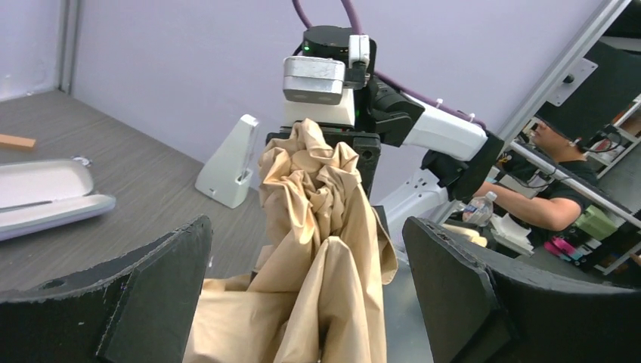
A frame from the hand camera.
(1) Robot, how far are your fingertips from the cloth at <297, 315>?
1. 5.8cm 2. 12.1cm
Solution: 1.
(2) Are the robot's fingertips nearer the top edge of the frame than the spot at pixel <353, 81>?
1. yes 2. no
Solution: 2.
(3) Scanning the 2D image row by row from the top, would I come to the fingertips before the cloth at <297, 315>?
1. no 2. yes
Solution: 2.
